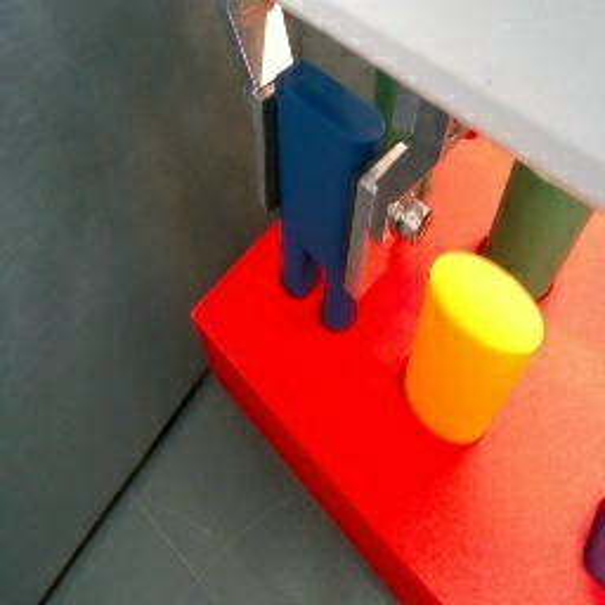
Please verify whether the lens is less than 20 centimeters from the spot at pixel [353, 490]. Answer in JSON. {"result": true}
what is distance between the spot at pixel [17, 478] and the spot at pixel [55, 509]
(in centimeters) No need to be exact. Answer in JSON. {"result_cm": 2}
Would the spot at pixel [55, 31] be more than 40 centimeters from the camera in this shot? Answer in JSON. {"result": false}
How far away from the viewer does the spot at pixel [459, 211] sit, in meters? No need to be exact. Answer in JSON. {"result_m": 0.20}
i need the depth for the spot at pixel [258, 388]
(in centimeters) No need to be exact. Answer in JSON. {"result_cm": 16}
